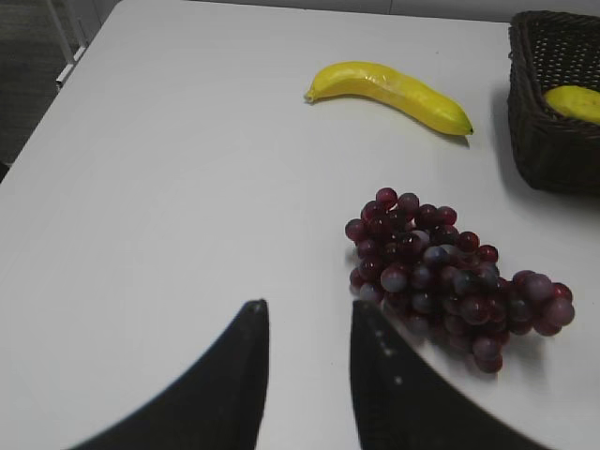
[request] How far is point [218, 106] from where the picture was taken in millimeters? A rough figure will do.
[reply] roughly 504 mm
[request] what is distance of point [478, 193] to the camera
[millimeters] A rough figure will do.
[reply] roughly 423 mm
[request] If I'm looking through this camera, how far away is the basket at [545, 149] in millimeters? A rough figure will do.
[reply] roughly 375 mm
